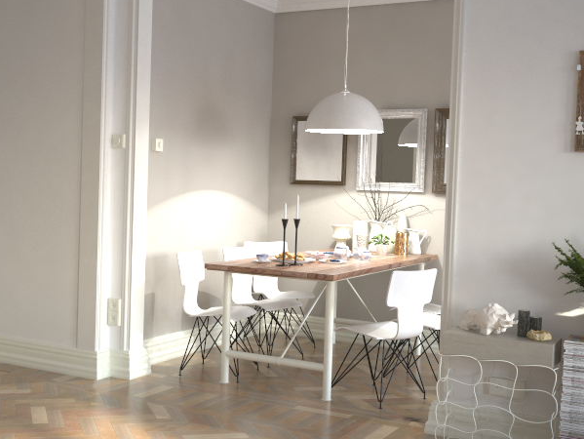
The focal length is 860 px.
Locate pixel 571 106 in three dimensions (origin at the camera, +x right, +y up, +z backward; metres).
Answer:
(1.31, 0.53, -4.20)

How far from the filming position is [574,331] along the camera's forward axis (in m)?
4.22

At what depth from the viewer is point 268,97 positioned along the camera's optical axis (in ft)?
23.7

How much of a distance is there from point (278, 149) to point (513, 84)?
3.17 m

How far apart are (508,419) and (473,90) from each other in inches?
63.9

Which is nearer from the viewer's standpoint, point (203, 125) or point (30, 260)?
point (30, 260)

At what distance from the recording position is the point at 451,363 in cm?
448

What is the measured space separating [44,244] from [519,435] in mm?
3069

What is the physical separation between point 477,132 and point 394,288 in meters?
1.04

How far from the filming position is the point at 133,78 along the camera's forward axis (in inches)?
209

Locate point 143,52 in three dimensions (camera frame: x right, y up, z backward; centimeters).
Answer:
(-93, 105, -535)

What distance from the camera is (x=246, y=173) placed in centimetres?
694

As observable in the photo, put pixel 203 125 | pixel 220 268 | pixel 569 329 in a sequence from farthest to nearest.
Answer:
pixel 203 125 > pixel 220 268 > pixel 569 329

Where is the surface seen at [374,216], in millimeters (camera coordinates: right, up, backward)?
(646, 27, -6900)

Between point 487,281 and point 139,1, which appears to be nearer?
point 487,281

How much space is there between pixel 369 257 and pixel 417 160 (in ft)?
3.73

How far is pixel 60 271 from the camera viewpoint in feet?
17.8

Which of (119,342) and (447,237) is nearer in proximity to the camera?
(447,237)

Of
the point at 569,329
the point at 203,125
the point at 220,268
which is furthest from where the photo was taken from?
the point at 203,125

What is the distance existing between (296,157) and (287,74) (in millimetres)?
696

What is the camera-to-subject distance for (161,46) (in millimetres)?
5782

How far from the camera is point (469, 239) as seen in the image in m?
4.42

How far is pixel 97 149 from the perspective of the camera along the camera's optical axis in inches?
207
